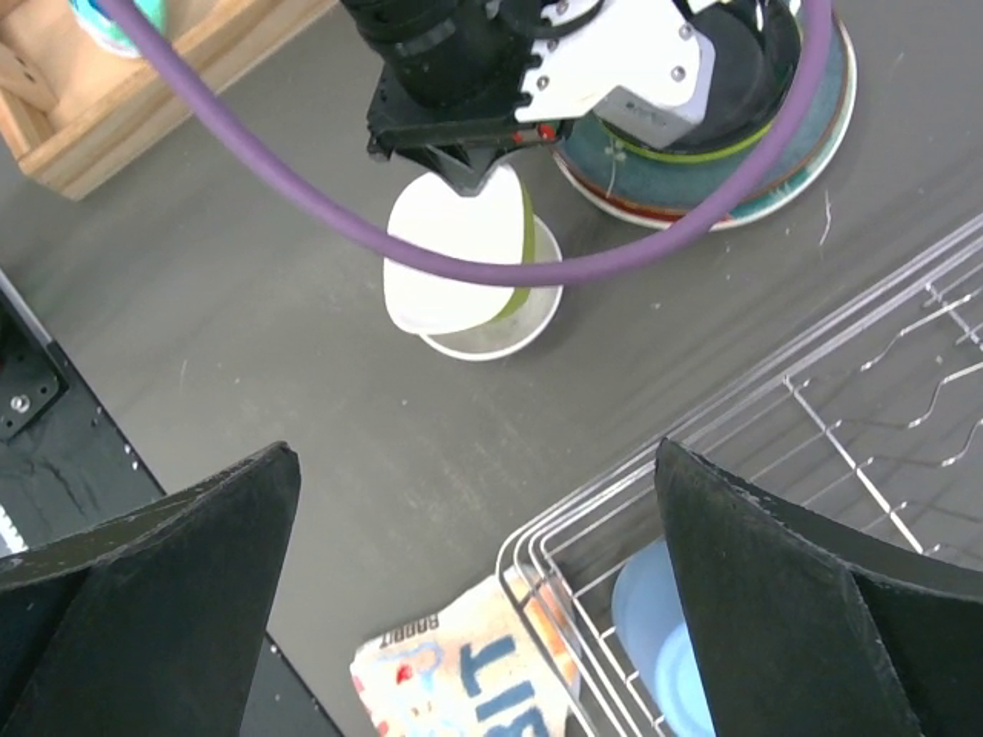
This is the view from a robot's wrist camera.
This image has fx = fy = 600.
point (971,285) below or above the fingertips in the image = above
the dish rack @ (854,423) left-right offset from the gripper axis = right: 245 millimetres
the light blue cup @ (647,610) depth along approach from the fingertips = 22 millimetres
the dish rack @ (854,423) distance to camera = 396 millimetres
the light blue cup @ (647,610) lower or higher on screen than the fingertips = lower
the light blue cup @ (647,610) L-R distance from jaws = right: 83 millimetres
